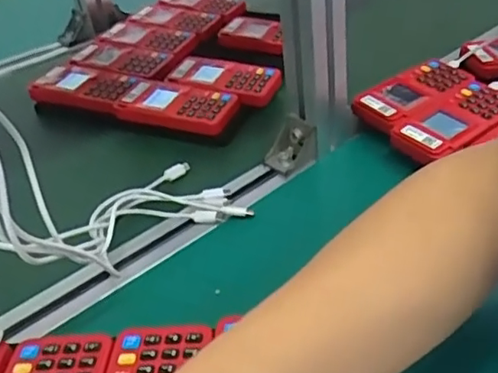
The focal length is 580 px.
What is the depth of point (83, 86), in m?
0.642
